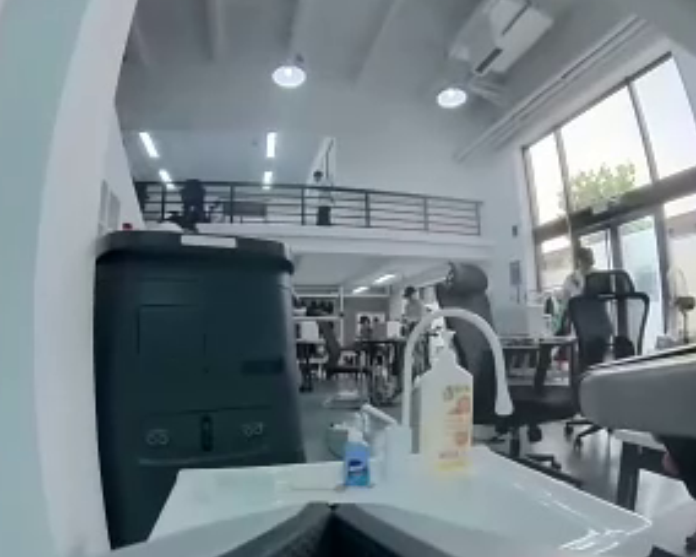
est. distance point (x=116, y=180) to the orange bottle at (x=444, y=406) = 2.99 m
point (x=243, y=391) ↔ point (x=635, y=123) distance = 6.35 m
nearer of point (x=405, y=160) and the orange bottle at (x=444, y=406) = the orange bottle at (x=444, y=406)
